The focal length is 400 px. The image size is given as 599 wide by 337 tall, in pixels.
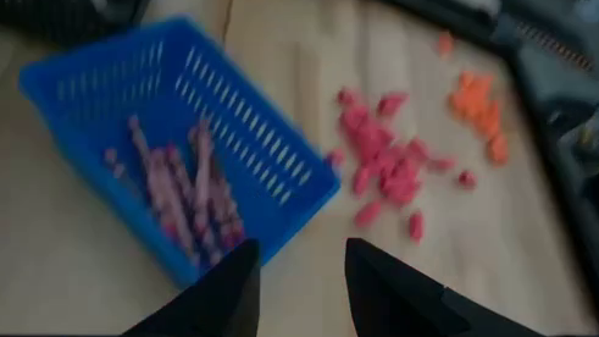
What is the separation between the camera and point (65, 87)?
0.209m

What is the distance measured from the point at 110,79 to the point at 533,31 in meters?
3.501

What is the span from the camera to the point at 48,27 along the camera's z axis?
9.70 inches

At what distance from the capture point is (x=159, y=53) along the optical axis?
0.843 feet

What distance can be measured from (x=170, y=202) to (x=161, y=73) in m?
0.094

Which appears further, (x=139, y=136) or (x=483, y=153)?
(x=483, y=153)

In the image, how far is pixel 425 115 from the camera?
43.0cm

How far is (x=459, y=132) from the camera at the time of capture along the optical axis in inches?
17.42

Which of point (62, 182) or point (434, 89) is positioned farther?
point (434, 89)

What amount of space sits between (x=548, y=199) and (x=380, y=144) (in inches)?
9.31

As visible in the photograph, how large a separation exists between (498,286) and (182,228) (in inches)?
10.95

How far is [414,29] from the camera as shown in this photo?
51.2 cm

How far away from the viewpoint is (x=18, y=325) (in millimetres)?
179

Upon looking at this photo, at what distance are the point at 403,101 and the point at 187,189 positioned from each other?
26.1 centimetres

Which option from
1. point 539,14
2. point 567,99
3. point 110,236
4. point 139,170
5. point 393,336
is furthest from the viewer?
point 539,14

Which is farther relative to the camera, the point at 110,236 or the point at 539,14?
the point at 539,14

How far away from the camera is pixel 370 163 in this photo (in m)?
0.343

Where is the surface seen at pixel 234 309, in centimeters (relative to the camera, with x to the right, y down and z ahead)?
(-1.1, 2.4, 6.6)

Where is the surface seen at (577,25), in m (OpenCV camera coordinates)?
(2.342, -1.209, 3.588)

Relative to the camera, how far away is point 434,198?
0.370 meters

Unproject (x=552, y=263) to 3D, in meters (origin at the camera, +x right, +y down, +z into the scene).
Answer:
(0.246, 0.093, 0.403)

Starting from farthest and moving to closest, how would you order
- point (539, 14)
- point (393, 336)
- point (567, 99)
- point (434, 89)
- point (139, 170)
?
point (539, 14)
point (567, 99)
point (434, 89)
point (139, 170)
point (393, 336)

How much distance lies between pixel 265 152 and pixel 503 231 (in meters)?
0.262
